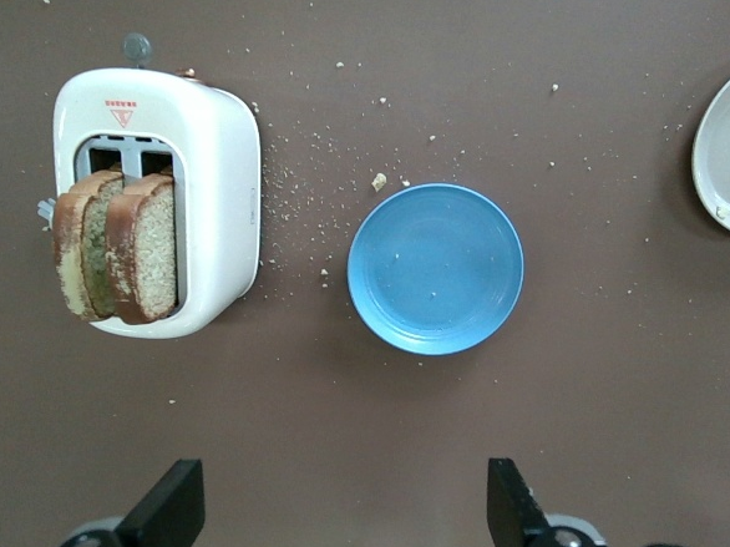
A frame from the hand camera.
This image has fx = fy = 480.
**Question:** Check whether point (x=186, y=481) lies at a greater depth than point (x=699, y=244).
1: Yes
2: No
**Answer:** 2: No

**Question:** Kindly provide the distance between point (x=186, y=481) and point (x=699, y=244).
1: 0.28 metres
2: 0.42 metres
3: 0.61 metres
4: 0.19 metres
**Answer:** 3: 0.61 metres

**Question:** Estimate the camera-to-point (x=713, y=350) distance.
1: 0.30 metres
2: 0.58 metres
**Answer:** 2: 0.58 metres

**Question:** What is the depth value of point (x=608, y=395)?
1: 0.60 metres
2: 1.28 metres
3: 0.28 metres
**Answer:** 1: 0.60 metres

